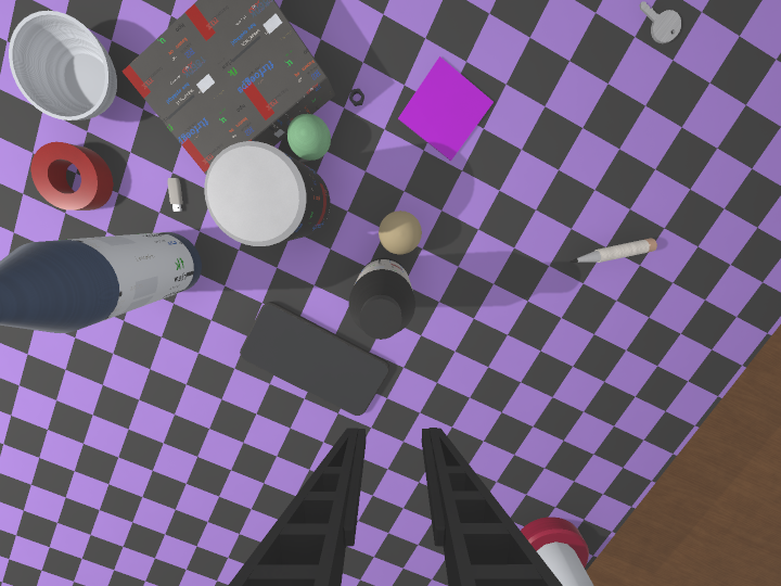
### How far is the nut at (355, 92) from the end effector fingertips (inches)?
13 in.

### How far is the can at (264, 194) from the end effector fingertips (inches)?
8 in.

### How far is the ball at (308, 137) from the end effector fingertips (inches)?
11 in.

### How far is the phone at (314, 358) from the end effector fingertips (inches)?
11 in.

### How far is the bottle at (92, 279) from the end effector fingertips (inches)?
10 in.

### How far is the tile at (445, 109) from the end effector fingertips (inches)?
12 in.

